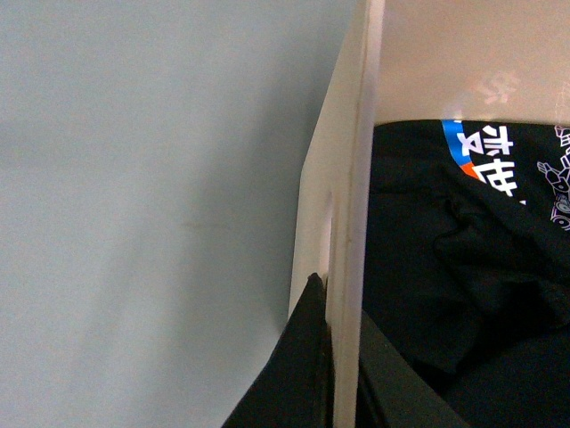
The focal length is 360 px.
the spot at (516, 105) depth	0.24 m
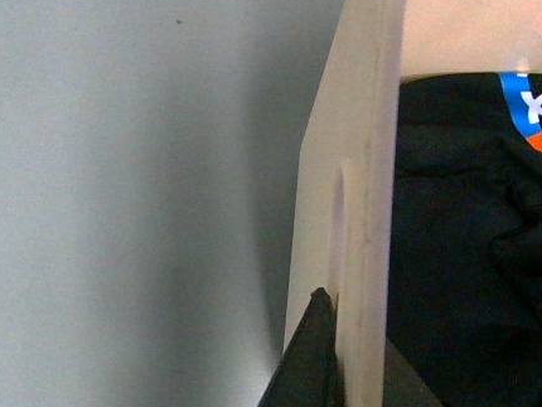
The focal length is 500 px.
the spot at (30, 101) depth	0.34 m
